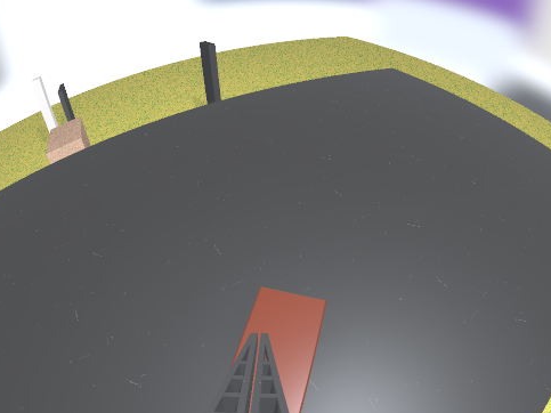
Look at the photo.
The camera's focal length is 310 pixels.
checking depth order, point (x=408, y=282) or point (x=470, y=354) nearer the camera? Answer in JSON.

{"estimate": "point (x=470, y=354)"}

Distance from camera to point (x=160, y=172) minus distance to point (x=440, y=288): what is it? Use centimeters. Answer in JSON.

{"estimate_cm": 17.3}

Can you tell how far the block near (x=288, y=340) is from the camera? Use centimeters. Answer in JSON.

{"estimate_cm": 21.2}

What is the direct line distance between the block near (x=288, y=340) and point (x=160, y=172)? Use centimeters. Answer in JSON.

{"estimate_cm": 35.2}

